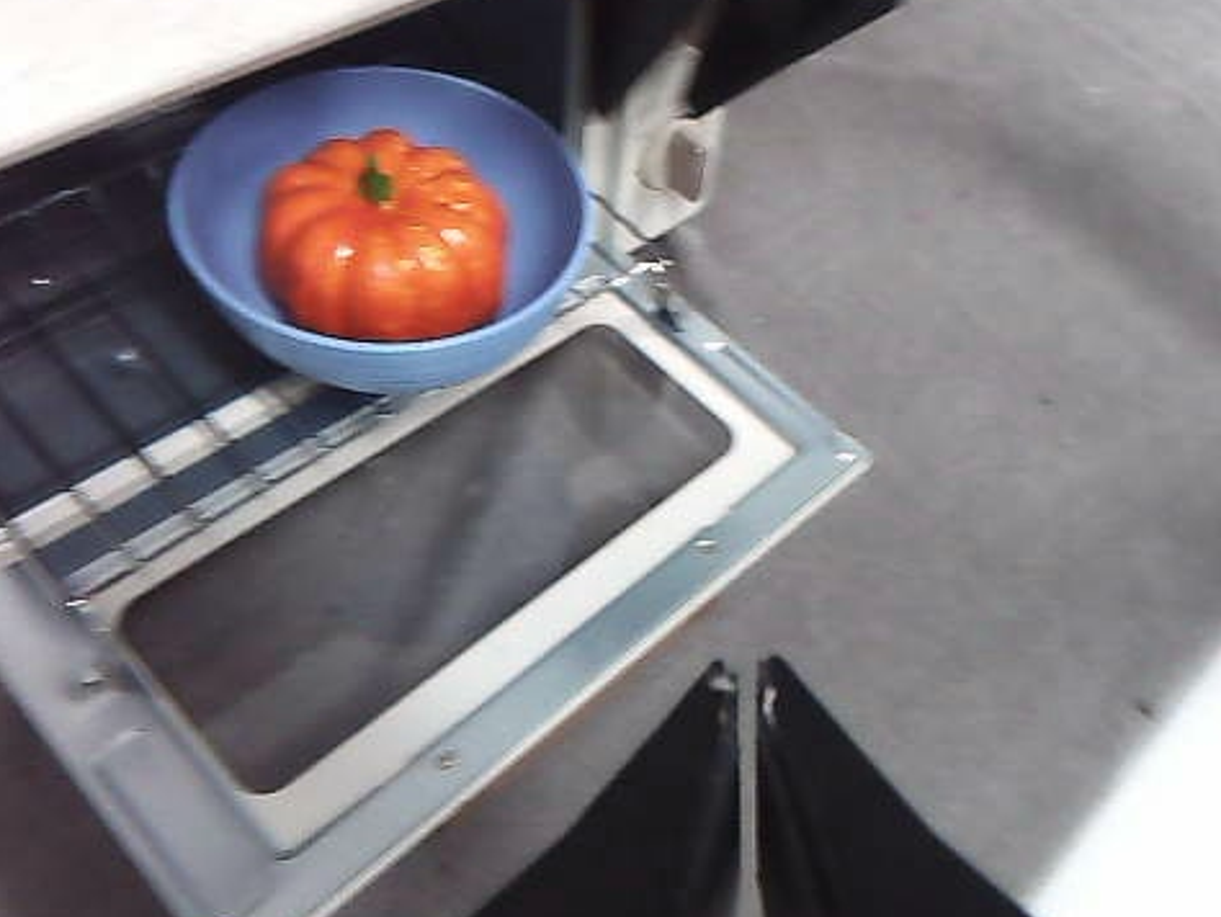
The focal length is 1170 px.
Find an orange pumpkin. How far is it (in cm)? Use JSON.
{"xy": [382, 235], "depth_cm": 38.5}
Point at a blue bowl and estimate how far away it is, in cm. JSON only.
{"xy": [269, 130], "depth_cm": 41.5}
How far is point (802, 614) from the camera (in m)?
0.484
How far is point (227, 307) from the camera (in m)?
0.369
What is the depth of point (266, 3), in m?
0.338
